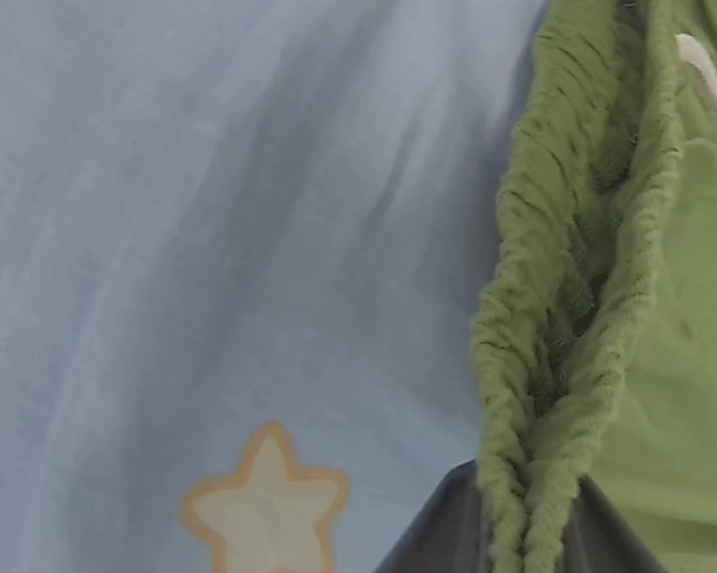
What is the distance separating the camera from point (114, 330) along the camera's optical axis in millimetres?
82

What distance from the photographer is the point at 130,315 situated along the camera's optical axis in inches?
3.26

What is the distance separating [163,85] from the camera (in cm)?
8.1

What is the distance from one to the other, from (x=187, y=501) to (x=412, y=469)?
0.163ft

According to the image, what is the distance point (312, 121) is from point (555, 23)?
0.237 feet

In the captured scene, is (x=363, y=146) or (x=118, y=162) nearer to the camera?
(x=118, y=162)

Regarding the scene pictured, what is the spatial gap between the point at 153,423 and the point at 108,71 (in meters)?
0.060

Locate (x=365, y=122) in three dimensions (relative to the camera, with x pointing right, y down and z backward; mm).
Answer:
(0, -35, -99)

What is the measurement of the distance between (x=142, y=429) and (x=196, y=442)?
0.010 m

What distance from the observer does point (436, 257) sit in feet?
0.363

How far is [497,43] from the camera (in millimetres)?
113

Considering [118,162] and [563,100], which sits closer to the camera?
[118,162]

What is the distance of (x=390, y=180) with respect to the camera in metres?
0.104

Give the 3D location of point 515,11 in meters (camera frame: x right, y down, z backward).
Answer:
(0.040, -0.077, -0.114)

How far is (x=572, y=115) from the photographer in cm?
10.1

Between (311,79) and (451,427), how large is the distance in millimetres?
86

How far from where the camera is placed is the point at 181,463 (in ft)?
0.291

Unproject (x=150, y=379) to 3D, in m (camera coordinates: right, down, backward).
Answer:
(-0.037, 0.017, -0.085)

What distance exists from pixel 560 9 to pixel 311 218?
0.090 metres

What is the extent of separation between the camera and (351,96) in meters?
0.097

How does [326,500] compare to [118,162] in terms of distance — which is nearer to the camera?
[118,162]
